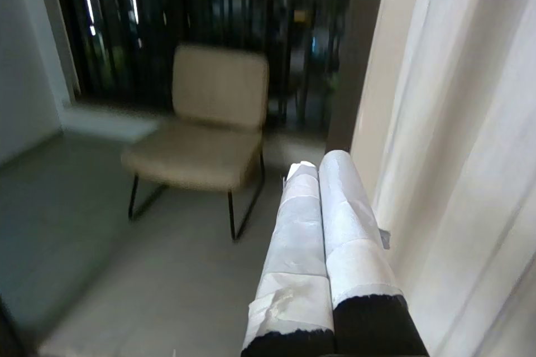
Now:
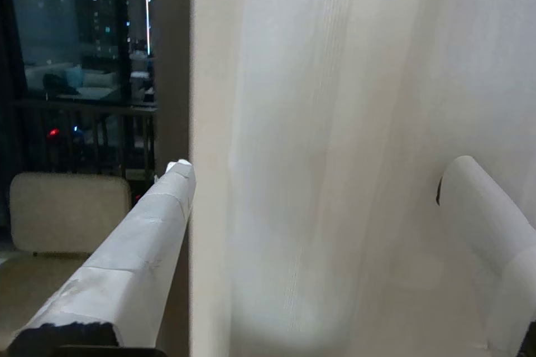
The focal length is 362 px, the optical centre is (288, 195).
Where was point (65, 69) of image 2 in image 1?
out of view
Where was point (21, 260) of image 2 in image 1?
[178, 123]
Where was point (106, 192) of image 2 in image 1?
[249, 69]
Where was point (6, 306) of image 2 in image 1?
[168, 151]
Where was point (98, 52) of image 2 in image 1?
out of view
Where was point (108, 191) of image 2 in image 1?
[250, 68]
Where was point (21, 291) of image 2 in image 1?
[179, 143]
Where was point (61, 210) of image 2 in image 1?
[212, 81]
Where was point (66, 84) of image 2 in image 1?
out of view
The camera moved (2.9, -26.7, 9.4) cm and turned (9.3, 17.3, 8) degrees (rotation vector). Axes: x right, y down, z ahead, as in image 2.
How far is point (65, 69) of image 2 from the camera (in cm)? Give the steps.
Same point in image 1: out of view, so can't triangulate
Depth by eye: about 164.7 cm
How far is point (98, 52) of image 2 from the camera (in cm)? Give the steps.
Same point in image 1: out of view, so can't triangulate
Depth by eye: about 163.7 cm
